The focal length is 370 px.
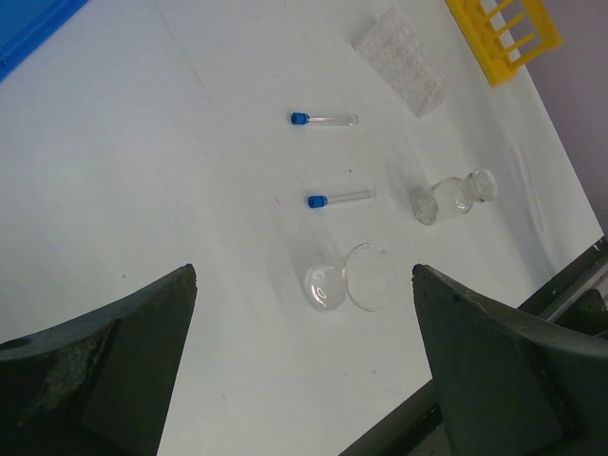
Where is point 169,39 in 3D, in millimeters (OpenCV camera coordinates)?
(-133, -185, 356)

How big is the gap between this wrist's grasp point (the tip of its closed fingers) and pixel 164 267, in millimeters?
190

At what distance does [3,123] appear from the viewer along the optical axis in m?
0.271

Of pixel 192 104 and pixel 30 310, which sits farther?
pixel 192 104

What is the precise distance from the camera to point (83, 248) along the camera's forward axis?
27.6 centimetres

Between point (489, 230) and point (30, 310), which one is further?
point (489, 230)

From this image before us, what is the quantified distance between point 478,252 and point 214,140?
1.222ft

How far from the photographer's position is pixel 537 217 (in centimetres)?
59.7

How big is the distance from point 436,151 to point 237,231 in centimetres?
31.6

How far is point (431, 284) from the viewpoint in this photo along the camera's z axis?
12.6 centimetres

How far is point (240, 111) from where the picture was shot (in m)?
0.374

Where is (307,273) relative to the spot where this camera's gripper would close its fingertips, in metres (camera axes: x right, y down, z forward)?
(0.002, 0.024, 0.215)

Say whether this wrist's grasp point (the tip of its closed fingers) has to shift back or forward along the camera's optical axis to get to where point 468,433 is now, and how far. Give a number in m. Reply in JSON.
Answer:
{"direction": "back", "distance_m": 0.051}

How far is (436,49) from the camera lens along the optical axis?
0.576m

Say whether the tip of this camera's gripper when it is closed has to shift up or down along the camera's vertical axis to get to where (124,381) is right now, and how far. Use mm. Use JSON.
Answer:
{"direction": "down", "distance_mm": 20}

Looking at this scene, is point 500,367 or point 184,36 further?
point 184,36

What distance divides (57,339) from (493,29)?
30.78 inches

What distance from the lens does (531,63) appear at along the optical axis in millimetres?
758

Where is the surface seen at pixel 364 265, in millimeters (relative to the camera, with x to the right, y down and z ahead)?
(62, 37, 402)

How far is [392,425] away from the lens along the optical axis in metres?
0.373

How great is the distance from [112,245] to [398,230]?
301mm

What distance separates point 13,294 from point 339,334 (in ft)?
0.871

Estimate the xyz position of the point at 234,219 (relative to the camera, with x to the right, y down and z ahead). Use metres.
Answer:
(-0.067, -0.010, 0.341)

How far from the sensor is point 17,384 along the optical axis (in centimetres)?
5.8

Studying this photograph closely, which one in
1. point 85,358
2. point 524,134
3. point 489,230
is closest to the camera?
point 85,358

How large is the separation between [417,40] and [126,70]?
427 mm

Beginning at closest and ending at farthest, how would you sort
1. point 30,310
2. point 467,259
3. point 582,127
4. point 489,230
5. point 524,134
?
point 30,310 → point 467,259 → point 489,230 → point 524,134 → point 582,127
